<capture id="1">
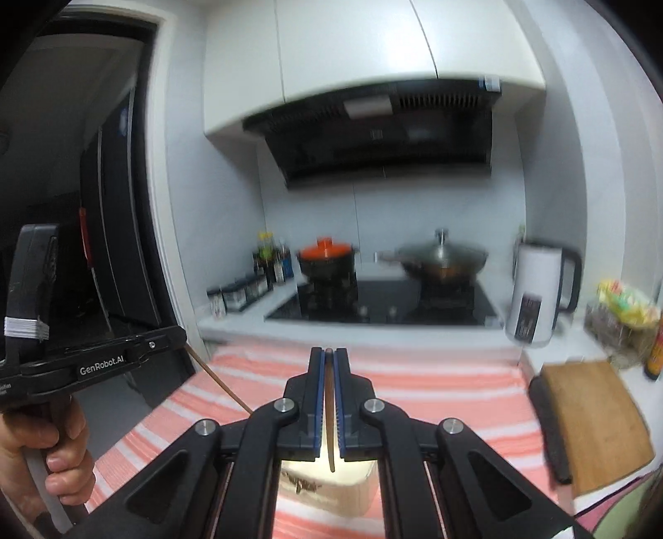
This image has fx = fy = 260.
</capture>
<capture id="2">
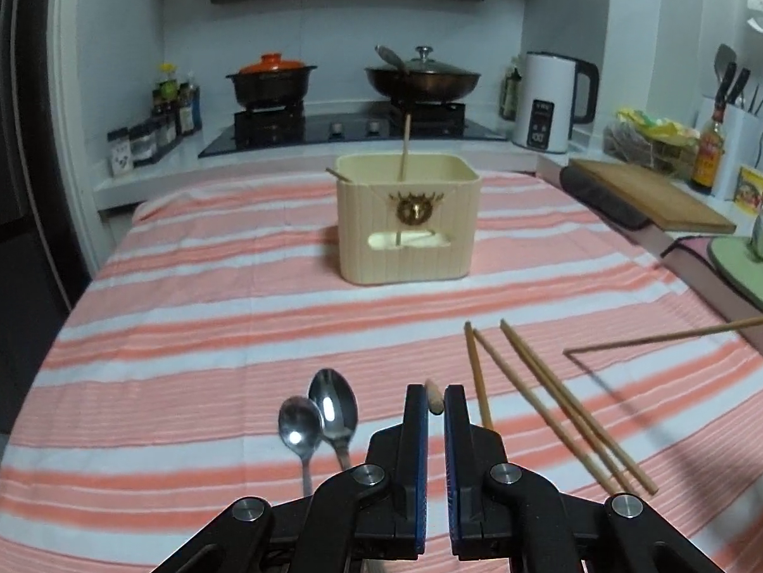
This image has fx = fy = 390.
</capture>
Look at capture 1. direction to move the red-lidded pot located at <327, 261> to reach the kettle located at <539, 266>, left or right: right
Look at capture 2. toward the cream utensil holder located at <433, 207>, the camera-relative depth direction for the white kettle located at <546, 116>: closer
